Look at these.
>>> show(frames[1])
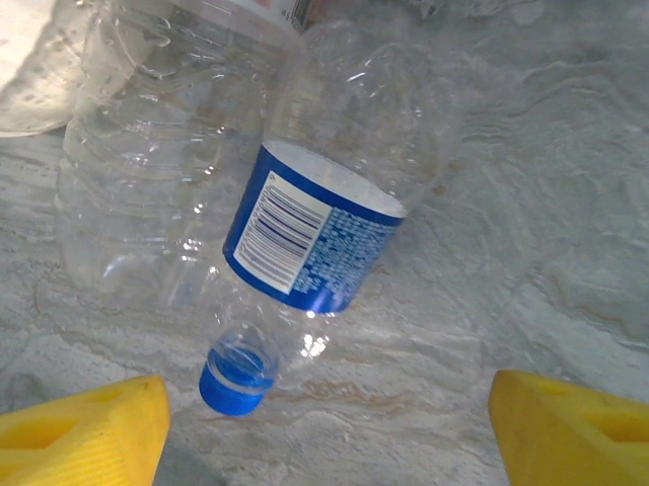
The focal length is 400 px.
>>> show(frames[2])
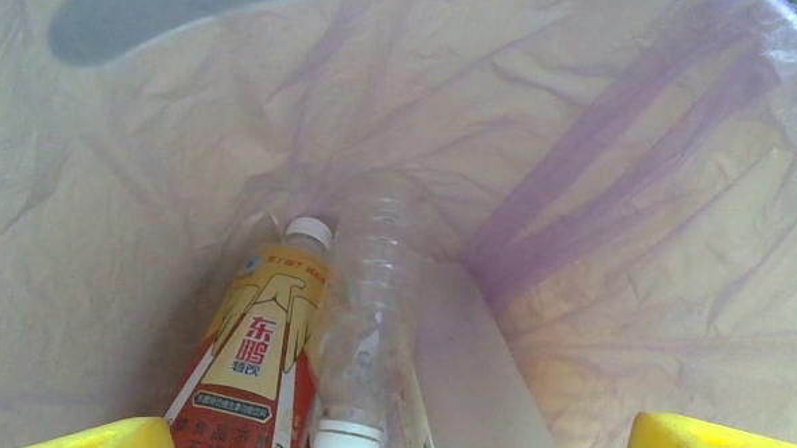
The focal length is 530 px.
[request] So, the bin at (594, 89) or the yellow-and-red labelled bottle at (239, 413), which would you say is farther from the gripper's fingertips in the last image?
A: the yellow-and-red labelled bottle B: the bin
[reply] A
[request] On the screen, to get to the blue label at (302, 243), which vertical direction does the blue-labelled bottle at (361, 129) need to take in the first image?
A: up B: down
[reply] B
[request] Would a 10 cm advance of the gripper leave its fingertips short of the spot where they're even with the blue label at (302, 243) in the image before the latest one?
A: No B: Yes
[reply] A
